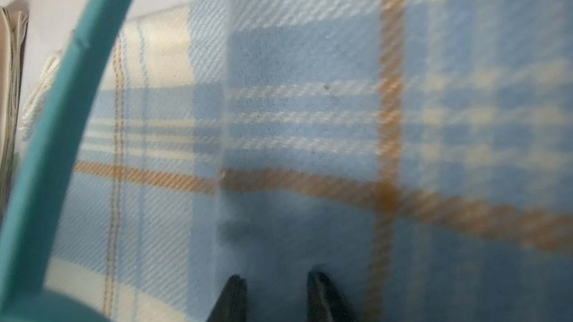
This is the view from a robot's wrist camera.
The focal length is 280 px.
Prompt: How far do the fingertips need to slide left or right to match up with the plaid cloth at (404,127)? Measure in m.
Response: 0.038 meters to the right.

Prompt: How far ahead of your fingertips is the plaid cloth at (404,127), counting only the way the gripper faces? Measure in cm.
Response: 0.9 centimeters.

